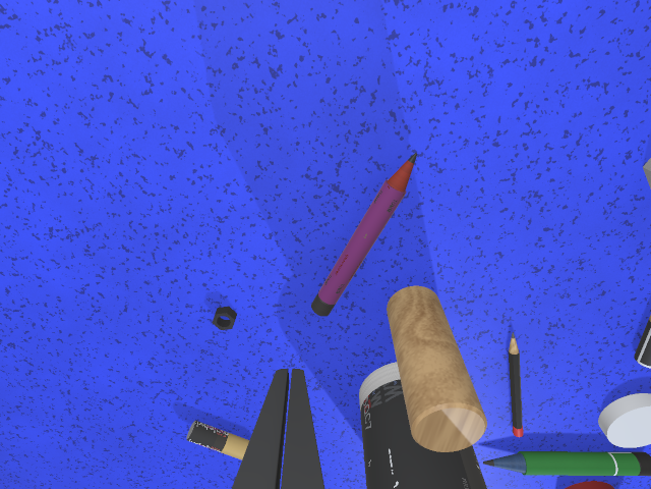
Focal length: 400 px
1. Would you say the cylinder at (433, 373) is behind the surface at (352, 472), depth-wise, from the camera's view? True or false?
False
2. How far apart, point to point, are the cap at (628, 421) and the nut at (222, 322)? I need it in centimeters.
Around 29.2 centimeters
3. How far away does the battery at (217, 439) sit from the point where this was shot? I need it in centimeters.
Around 29.6 centimeters
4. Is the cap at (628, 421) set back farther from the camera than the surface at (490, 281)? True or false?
True
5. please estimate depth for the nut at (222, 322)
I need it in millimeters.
Around 251 millimeters
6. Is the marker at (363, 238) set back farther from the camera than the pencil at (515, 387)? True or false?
False
